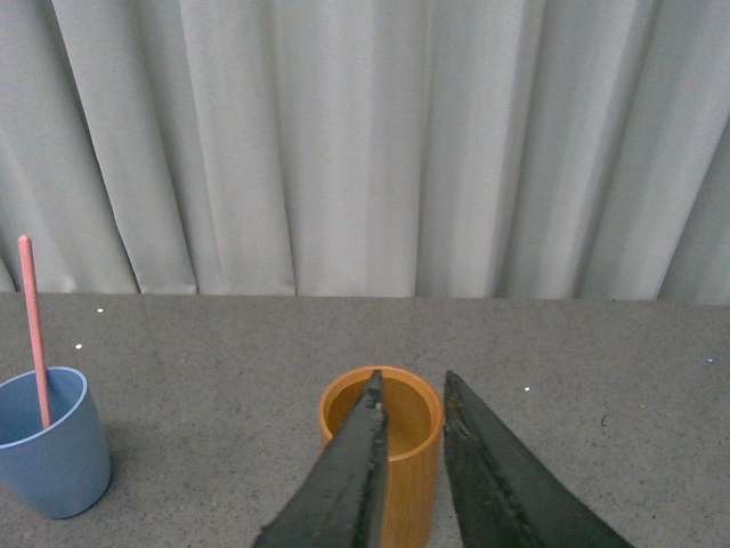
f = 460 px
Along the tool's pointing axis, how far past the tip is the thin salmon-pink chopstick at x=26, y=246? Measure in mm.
Something like 215 millimeters.

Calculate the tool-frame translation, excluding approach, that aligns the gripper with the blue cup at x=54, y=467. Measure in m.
The sideways and vertical offset from the gripper's axis to the blue cup at x=54, y=467 is 0.234 meters to the left and 0.212 meters down.

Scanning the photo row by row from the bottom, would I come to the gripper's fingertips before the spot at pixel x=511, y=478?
No.

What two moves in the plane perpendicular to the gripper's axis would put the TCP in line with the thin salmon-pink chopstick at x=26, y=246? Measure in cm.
The sideways and vertical offset from the gripper's axis to the thin salmon-pink chopstick at x=26, y=246 is 25.2 centimeters to the left and 7.1 centimeters down.

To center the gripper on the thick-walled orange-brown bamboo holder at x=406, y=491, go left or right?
Right, I think.

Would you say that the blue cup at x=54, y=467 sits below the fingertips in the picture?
Yes.

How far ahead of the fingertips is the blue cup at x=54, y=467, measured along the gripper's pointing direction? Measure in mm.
Approx. 137 millimeters.

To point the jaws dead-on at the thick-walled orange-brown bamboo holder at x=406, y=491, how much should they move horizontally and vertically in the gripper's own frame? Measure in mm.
The in-plane displacement from the gripper axis to the thick-walled orange-brown bamboo holder at x=406, y=491 amounts to 18 millimeters to the right and 189 millimeters down.

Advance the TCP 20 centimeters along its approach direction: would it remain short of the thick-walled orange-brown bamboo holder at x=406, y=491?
No

